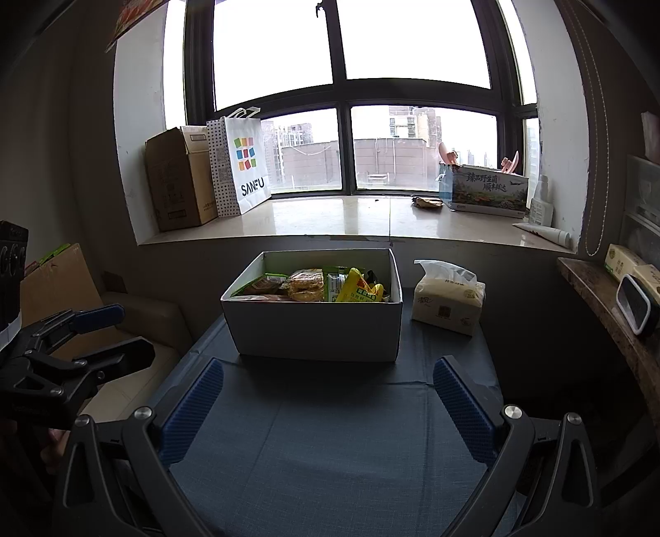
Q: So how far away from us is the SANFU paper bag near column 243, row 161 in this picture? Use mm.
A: 912 mm.
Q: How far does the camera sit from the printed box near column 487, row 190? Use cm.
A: 69.2 cm.
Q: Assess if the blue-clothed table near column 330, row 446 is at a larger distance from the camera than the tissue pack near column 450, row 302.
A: No.
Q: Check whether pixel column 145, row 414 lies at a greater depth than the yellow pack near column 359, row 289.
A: No.
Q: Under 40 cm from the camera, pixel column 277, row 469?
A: Yes.
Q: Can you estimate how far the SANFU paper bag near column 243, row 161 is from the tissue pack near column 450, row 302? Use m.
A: 0.915 m.
